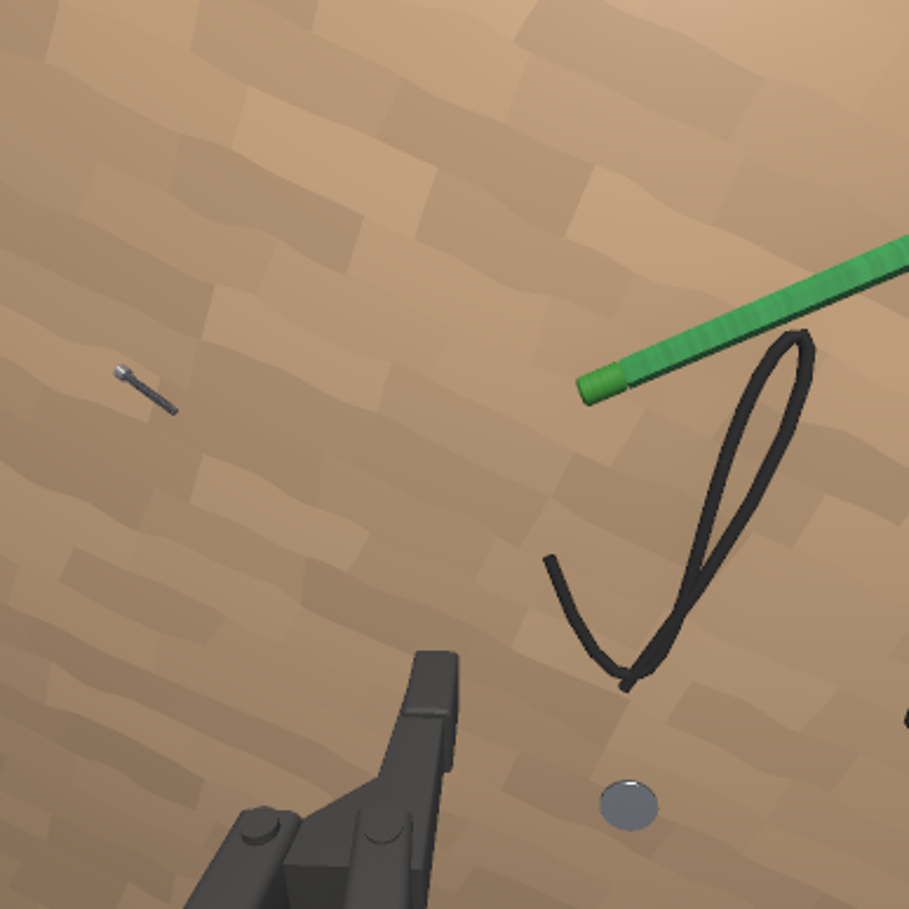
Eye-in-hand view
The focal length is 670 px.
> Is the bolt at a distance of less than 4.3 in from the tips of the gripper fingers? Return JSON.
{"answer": false}
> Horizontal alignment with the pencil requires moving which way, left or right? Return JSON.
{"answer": "right"}
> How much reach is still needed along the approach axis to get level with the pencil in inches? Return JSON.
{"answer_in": 3.4}
